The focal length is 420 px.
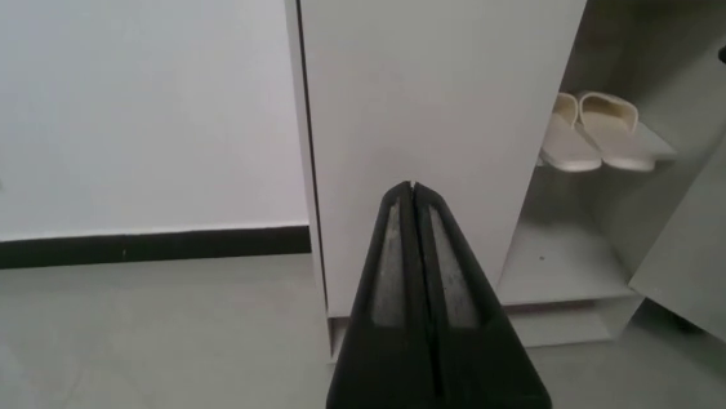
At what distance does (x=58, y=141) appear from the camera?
2.219ft

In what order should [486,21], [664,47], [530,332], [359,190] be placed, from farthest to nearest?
[530,332], [664,47], [359,190], [486,21]

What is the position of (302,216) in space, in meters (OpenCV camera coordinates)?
(-0.114, 0.022, 0.800)

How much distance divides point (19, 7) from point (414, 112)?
540 millimetres

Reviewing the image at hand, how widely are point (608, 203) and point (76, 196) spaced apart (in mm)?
900

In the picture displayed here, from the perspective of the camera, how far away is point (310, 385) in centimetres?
65.7

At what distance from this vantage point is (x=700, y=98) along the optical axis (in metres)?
0.503

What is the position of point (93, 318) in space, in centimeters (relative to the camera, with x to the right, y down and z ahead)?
(-47.0, 19.9, 74.7)

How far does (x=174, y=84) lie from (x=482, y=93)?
462 mm

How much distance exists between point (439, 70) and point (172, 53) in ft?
1.375

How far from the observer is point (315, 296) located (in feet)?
2.542

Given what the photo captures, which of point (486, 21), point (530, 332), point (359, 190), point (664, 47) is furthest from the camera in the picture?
point (530, 332)

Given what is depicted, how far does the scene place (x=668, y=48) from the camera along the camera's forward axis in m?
0.555

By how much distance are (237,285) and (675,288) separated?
70.4 centimetres

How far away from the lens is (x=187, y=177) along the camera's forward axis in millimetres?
734

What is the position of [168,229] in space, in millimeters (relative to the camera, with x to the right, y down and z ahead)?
(-361, 46, 795)

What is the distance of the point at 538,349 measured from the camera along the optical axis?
700mm

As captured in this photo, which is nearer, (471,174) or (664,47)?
(471,174)

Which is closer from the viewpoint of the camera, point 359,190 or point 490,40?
point 490,40

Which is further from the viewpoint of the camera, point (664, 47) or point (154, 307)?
point (154, 307)

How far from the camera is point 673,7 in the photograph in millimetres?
544

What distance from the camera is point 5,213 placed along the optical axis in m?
0.752

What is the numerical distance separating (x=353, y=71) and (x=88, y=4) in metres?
0.427
